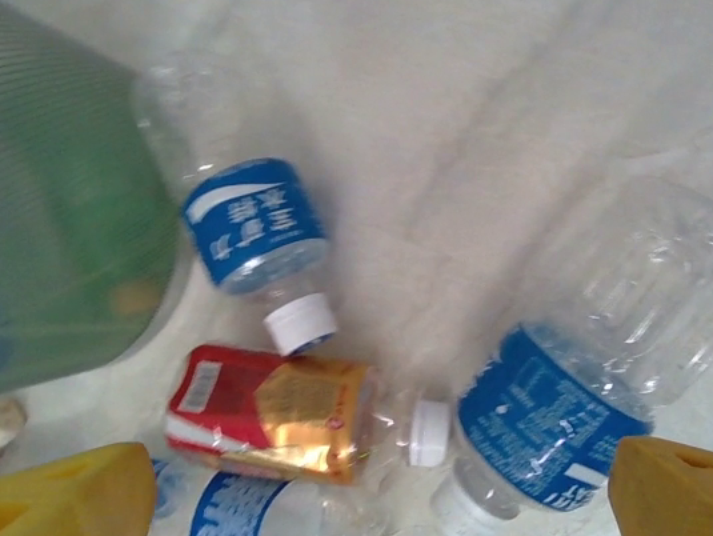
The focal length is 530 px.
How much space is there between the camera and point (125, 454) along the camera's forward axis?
8.5 centimetres

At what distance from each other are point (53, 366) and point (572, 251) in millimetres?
279

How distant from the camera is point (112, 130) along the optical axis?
269 millimetres

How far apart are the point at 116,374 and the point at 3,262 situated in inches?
6.07

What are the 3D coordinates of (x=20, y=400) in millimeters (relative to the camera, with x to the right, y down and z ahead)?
(-257, 102, 404)

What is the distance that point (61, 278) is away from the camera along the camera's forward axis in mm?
257

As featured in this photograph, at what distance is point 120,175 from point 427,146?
0.517 ft

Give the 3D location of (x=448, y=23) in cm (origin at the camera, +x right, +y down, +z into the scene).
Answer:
(4.6, -12.3, 26.2)

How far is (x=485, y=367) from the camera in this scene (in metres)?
0.210

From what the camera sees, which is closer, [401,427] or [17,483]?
[17,483]

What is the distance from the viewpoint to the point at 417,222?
10.56 inches

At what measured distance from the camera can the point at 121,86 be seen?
289mm

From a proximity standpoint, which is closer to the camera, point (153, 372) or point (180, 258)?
point (180, 258)

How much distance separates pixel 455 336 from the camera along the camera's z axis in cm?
25.9

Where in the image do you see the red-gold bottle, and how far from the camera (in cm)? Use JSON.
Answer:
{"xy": [273, 411], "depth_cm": 23.5}

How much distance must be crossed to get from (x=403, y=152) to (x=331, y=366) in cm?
11.5

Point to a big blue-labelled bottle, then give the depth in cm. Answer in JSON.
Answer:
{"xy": [579, 398], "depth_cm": 17.5}

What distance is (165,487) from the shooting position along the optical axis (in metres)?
0.304

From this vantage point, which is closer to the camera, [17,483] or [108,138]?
[17,483]
